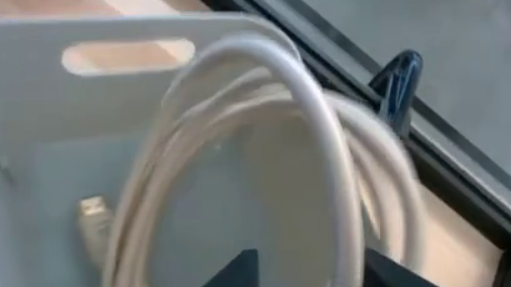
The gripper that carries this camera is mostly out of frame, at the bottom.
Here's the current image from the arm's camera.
### My fingers need to get to the white bin at pixel <51, 124>. Left or right, up or down, forward or back, by how much each? Give it in meters. Use signs: + is right and down and forward.
[-0.118, -0.023, 0.095]

